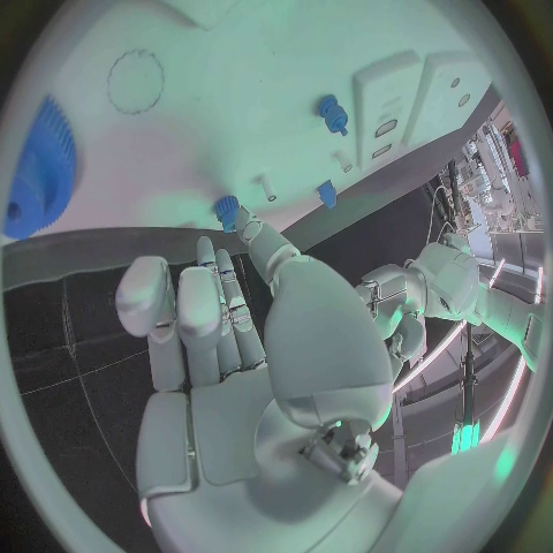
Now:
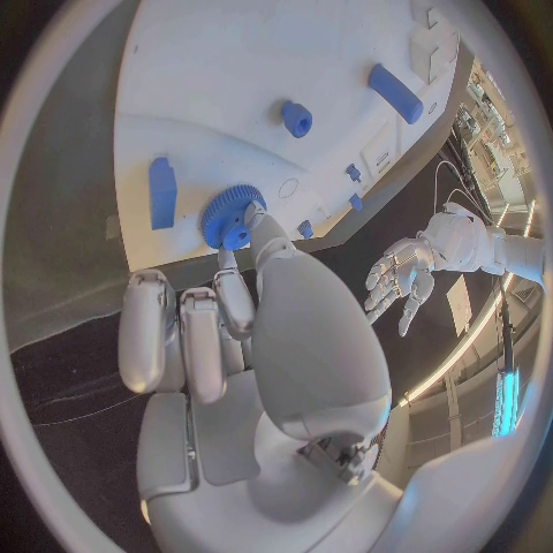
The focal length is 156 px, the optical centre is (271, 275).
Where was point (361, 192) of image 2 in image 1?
[339, 184]
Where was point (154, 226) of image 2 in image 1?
moved
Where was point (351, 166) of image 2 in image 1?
[334, 99]
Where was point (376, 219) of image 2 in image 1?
[346, 231]
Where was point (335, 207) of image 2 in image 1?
[295, 191]
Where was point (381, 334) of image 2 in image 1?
hidden
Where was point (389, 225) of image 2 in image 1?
[361, 242]
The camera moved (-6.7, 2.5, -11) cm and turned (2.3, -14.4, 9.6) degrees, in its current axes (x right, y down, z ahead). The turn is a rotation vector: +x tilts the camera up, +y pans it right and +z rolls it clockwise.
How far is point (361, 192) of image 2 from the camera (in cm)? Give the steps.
Same point in image 1: (339, 184)
Lens distortion: too large to triangulate
Depth by eye ≈ 27.8 cm
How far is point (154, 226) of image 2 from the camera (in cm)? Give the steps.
Same point in image 1: it moved, so can't triangulate
Depth by eye ≈ 6.0 cm
